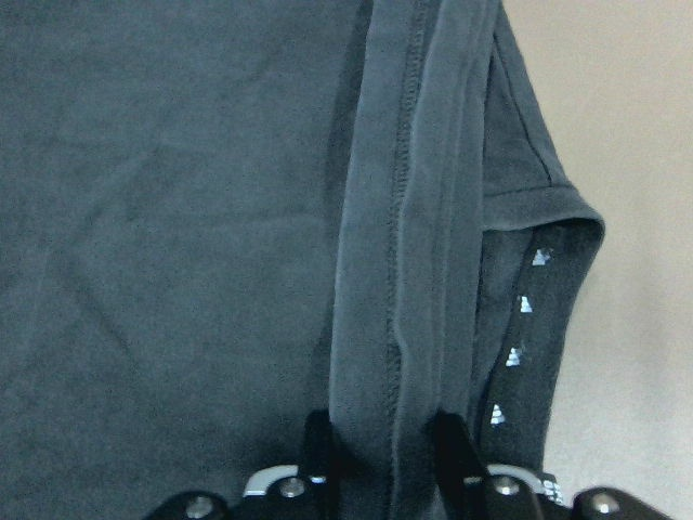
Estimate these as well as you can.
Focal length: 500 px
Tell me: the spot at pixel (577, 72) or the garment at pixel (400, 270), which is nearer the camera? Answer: garment at pixel (400, 270)
